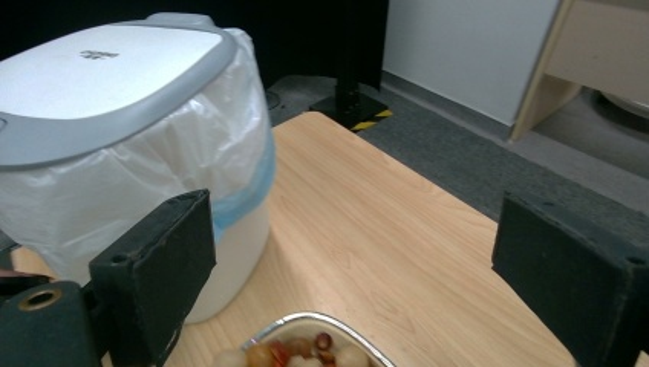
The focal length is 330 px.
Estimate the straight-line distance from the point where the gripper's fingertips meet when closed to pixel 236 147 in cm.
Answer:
15.4

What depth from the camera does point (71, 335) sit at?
5.0 centimetres

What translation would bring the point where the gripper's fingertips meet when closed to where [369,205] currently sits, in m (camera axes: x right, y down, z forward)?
(0.056, 0.025, 0.354)

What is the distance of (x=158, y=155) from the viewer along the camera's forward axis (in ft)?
0.686

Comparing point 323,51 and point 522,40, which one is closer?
point 522,40

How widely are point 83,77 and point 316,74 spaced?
1.652 m

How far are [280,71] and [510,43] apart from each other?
103.6 centimetres

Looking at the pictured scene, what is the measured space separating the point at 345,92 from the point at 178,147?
1.528 m

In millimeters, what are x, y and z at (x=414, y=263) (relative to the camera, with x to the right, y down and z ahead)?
(108, 96, 395)

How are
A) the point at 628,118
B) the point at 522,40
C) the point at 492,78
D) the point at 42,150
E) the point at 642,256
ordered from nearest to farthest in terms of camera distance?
the point at 642,256
the point at 42,150
the point at 522,40
the point at 492,78
the point at 628,118

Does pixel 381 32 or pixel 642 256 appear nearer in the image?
pixel 642 256

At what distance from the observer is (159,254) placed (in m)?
0.068

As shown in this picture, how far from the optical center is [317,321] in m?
0.224

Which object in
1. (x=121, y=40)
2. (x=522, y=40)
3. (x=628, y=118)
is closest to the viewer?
(x=121, y=40)

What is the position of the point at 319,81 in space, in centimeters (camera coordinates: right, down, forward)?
(-2.6, -60.7, 198.7)

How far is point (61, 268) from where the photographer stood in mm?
212

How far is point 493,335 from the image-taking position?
329 mm

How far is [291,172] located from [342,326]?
33.5 cm

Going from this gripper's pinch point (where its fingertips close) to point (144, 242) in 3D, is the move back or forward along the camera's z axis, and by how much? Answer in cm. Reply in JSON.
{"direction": "back", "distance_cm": 4.6}

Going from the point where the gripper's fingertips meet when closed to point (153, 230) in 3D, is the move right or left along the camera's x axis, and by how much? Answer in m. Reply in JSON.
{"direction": "left", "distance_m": 0.045}

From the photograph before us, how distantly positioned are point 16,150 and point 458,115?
167.7 cm

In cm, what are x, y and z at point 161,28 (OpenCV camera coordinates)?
(-15.0, -14.4, 30.5)

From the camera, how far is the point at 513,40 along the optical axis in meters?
1.266

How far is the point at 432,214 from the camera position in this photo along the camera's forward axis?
0.446 m

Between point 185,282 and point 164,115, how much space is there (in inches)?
6.27

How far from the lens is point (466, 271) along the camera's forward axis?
383 millimetres

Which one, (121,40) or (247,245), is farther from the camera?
(247,245)
